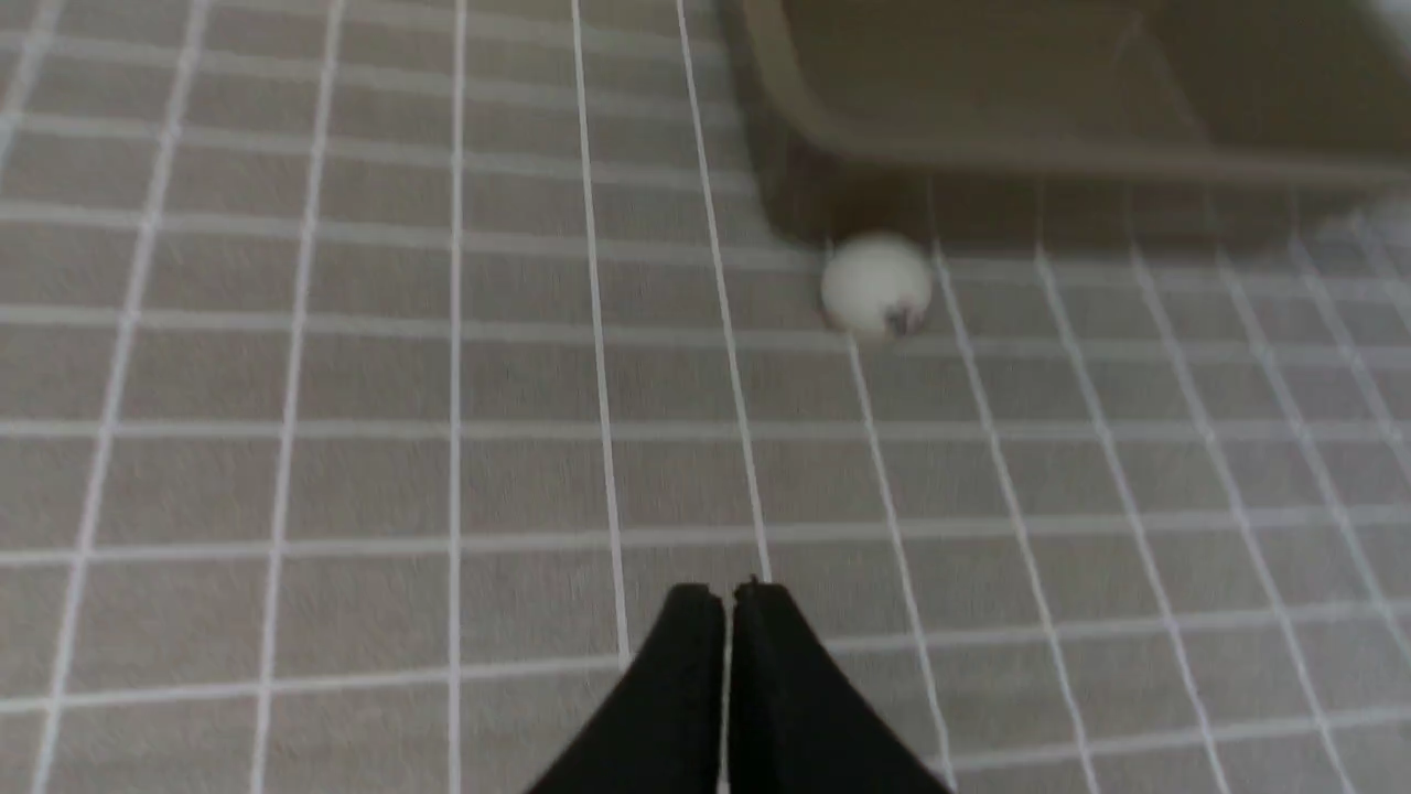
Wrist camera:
Q1. Does a 88 mm opening suffice to grasp the ball across its width?
A1. yes

Q2. What is the depth value of the ball?
A2. 362 mm

